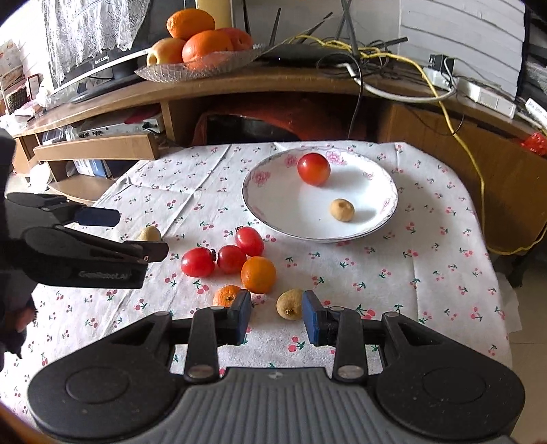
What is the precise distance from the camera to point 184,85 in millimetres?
351

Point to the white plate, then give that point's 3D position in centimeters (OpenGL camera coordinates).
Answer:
(273, 204), at (-0.2, 4.0, -30.8)

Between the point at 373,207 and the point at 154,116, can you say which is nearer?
the point at 373,207

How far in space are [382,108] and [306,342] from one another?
43.3 centimetres

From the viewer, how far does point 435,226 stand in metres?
0.273

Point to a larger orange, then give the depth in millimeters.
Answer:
[258, 275], 219 millimeters

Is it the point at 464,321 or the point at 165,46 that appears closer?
the point at 464,321

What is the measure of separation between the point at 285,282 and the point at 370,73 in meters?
0.324

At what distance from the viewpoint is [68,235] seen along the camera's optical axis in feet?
0.408

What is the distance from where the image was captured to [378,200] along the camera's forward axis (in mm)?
287

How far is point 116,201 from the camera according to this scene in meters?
0.355

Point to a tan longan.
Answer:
[290, 303]

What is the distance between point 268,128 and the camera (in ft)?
1.559

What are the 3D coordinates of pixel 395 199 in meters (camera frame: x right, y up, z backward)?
(0.134, 0.042, -0.259)

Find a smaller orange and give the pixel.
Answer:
(227, 295)

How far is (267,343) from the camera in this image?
201 mm

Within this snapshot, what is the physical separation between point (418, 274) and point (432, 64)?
0.518 metres

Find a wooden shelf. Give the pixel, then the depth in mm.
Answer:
(239, 85), 345 mm

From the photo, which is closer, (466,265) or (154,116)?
(466,265)

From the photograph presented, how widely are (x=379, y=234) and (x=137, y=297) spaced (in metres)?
0.276

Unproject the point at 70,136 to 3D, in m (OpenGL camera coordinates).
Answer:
(-0.577, 0.285, -0.500)

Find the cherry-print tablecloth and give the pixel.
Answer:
(392, 273)

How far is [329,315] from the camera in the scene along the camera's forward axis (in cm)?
10.1
